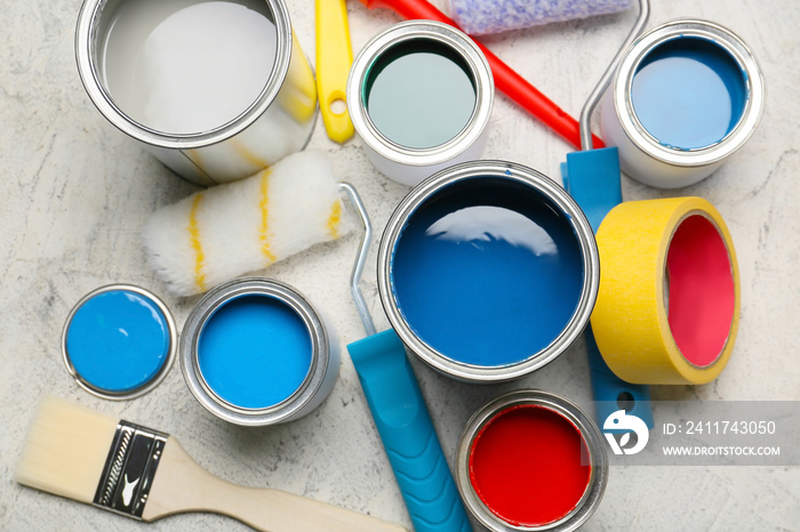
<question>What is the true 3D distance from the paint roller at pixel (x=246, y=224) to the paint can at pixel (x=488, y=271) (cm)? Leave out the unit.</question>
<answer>13.4</answer>
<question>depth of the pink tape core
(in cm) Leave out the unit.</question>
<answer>56.5</answer>
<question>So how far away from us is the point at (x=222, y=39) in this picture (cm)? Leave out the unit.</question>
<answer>55.3</answer>
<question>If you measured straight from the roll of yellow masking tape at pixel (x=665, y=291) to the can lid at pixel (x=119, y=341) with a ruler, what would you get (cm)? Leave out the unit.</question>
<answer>28.6</answer>
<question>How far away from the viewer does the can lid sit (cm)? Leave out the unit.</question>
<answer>58.2</answer>
